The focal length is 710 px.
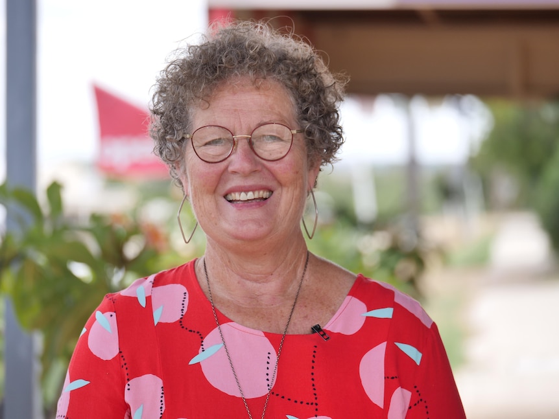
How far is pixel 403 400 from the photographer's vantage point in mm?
1557

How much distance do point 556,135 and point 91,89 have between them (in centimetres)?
2013

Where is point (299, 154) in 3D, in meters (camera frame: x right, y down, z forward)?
(0.05, -0.13, 1.63)

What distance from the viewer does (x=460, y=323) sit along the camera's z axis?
387 inches

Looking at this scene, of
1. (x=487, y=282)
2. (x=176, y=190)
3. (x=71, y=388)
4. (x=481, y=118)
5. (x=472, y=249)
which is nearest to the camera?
(x=71, y=388)

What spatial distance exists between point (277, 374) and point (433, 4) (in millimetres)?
2854

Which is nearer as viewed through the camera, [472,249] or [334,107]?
[334,107]

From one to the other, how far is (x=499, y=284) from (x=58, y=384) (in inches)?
433

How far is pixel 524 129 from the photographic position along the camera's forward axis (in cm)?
2438

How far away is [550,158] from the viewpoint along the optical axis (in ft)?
75.4

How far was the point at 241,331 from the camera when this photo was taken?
5.31ft

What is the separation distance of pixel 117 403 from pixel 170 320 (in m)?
0.21

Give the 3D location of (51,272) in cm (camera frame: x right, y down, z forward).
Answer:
(-87, 24, 271)

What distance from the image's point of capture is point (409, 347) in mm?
1609

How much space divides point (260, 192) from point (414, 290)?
397cm

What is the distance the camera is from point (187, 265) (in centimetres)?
177

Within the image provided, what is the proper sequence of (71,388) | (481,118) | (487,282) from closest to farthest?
(71,388) < (487,282) < (481,118)

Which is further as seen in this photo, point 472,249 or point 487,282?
point 472,249

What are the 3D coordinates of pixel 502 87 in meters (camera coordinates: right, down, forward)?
(2.00, -1.10, 6.36)

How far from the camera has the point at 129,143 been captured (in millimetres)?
5430

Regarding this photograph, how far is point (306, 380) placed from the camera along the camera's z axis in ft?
5.13

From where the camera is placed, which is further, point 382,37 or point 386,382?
point 382,37

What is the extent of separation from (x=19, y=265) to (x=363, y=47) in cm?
405
